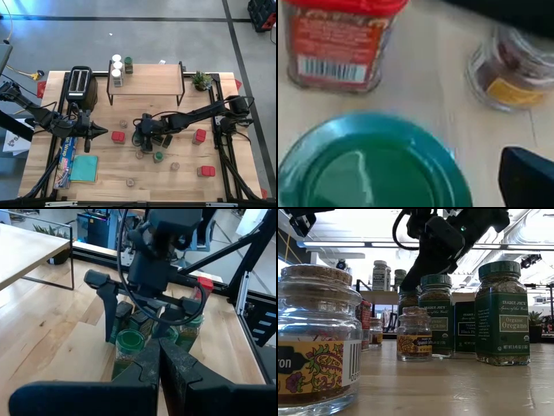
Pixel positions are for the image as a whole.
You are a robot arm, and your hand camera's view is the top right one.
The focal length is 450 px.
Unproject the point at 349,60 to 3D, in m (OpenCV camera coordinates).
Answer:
(-0.029, -0.019, 0.189)

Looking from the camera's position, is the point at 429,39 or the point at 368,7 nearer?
the point at 368,7

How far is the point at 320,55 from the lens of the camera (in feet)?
0.62

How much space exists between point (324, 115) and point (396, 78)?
0.136 feet

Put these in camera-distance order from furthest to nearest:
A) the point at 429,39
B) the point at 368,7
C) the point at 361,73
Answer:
the point at 429,39 → the point at 361,73 → the point at 368,7

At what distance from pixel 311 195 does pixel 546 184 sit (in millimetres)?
47

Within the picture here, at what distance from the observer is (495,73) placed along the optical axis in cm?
21.9

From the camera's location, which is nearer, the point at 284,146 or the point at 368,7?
the point at 368,7

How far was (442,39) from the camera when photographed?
243 millimetres

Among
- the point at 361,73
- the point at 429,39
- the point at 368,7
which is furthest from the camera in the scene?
the point at 429,39

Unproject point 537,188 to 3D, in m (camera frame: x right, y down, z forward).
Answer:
(0.024, 0.017, 0.096)

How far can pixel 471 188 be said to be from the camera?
21.7 centimetres

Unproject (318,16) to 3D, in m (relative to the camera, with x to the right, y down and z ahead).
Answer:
(-0.035, -0.032, 0.159)

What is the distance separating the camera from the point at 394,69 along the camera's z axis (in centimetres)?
23.1

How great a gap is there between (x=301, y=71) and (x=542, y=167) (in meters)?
0.13

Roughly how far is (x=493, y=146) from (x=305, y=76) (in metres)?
0.10

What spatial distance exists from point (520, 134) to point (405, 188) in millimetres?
141

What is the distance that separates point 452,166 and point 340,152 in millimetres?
26

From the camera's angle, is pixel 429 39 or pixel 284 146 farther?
pixel 429 39

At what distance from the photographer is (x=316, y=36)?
0.570 feet

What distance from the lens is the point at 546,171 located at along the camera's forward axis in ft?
0.32

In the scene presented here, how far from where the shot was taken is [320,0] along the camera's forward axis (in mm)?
150

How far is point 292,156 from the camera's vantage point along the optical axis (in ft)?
0.32
